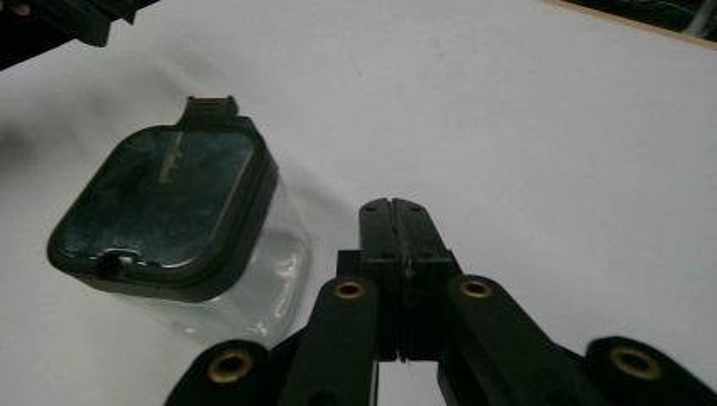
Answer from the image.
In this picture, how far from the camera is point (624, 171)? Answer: about 22.6 cm
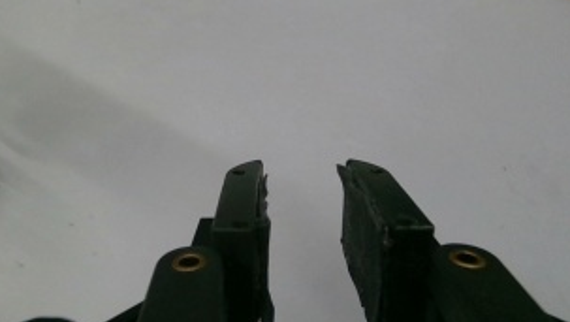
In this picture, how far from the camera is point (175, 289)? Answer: about 6.4 cm
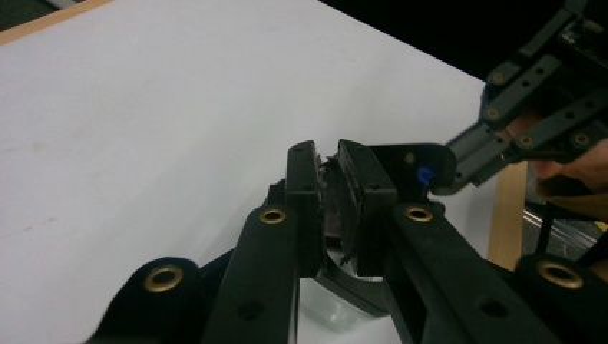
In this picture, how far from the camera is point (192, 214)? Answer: about 24.9 cm
